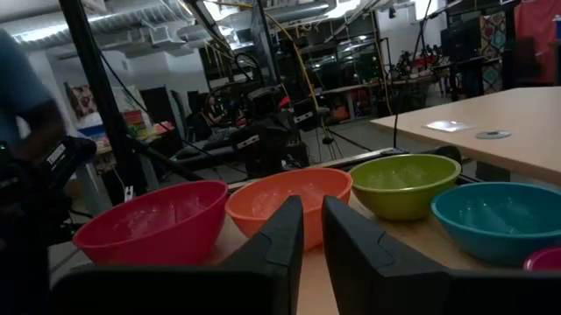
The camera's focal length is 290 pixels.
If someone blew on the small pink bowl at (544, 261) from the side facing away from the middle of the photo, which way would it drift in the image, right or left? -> left
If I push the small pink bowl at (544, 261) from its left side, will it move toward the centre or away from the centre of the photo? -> away from the centre
